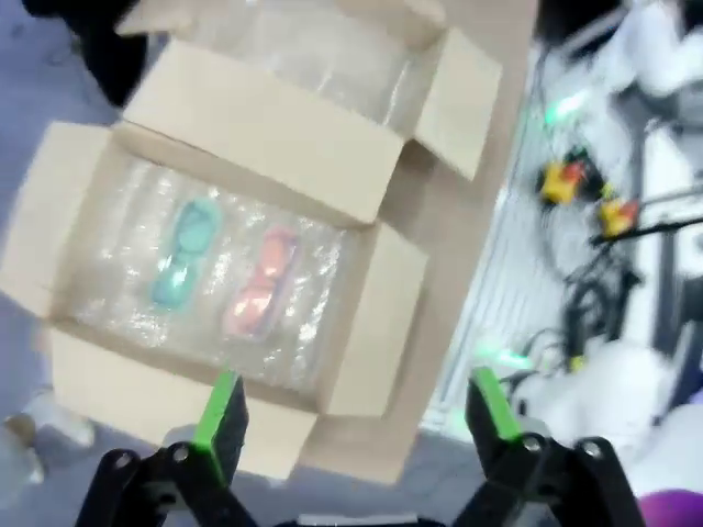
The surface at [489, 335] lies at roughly 31.4 in from the camera.
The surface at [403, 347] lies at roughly 21.2 in from the camera.
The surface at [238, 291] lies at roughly 20.8 in from the camera.
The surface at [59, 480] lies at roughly 42.6 in from the camera.
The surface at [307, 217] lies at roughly 22.2 in from the camera.
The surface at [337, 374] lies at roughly 18.3 in from the camera.
